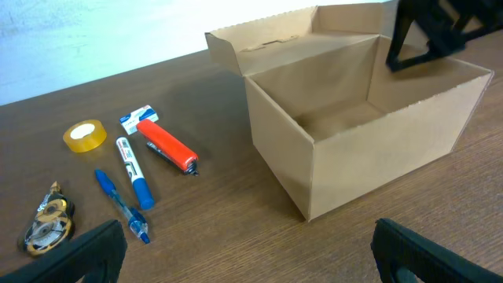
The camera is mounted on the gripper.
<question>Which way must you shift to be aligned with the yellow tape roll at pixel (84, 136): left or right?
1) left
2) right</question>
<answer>1</answer>
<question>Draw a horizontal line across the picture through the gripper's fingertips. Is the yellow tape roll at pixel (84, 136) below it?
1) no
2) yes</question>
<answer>1</answer>
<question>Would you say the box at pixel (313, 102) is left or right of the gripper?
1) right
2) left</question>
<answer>1</answer>
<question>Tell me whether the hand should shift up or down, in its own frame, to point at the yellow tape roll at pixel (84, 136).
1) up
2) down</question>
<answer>2</answer>
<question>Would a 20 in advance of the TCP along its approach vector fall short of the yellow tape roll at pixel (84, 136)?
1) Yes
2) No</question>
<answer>2</answer>
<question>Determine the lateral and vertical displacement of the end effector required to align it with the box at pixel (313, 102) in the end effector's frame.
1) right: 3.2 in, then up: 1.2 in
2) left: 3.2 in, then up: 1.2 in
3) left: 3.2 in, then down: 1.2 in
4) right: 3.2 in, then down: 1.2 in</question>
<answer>4</answer>
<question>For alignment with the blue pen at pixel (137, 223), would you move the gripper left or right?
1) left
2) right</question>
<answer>1</answer>
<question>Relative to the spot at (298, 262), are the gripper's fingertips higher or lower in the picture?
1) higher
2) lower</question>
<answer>1</answer>
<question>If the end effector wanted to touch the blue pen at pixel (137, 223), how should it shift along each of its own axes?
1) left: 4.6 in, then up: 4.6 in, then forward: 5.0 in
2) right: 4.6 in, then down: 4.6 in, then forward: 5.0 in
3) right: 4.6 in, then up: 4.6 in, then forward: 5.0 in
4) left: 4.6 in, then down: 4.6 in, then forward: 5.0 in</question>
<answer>4</answer>
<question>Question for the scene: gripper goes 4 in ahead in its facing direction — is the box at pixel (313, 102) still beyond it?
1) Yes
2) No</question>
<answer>1</answer>
